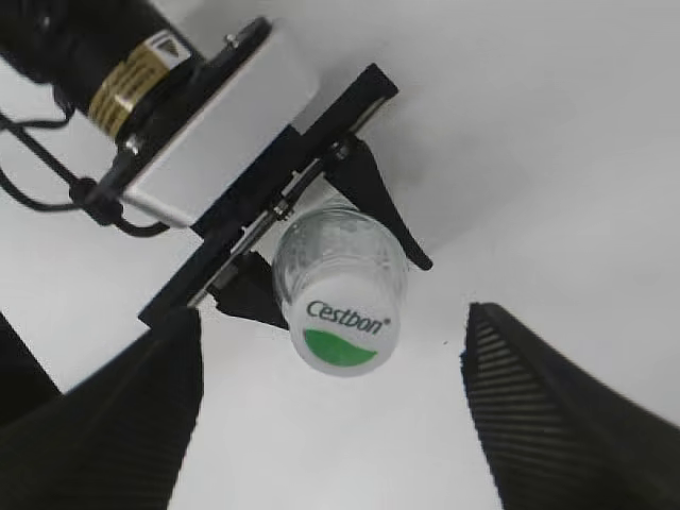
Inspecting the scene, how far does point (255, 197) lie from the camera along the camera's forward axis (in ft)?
0.694

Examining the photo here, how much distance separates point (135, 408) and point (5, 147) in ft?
0.996

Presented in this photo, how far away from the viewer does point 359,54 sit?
31.4 cm

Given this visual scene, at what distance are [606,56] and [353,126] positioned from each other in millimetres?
171

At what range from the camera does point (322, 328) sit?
0.472 ft

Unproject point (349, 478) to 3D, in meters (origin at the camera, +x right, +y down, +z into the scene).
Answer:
(0.004, 0.152, 0.329)

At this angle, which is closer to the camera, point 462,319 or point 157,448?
point 157,448

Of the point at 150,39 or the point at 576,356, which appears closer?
the point at 150,39

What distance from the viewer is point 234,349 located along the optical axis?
0.329m

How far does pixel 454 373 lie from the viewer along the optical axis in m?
0.321

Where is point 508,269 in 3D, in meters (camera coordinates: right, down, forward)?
(0.101, 0.021, 0.318)

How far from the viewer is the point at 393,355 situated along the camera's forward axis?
1.059 feet

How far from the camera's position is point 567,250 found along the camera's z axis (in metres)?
0.315

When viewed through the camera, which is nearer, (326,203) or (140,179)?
(140,179)

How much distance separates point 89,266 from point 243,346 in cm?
10.8

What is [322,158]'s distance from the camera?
0.242m

